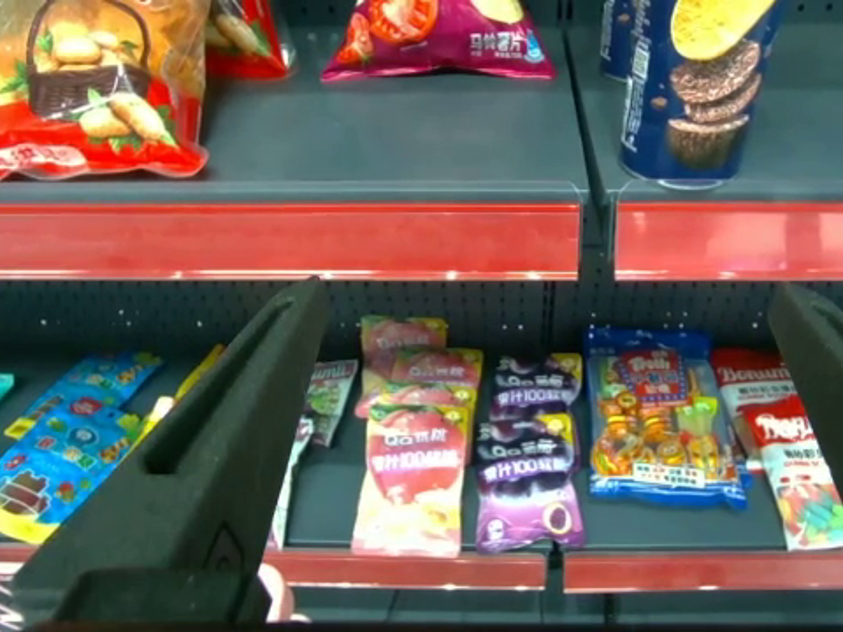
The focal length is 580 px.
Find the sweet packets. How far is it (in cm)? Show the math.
Location: (527, 457)
Endpoints: (478, 455), (576, 452)
Size in pixels = √((576 - 478)² + (455 - 452)²) = 98 px
Actual size ≈ 10.7 cm
Distance from the camera = focal length · actual size / size in pixels = 580 · 10.7 / 98 = 63.3 cm
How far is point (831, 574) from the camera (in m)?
0.578
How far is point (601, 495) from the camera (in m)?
0.602
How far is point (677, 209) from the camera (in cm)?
29.5
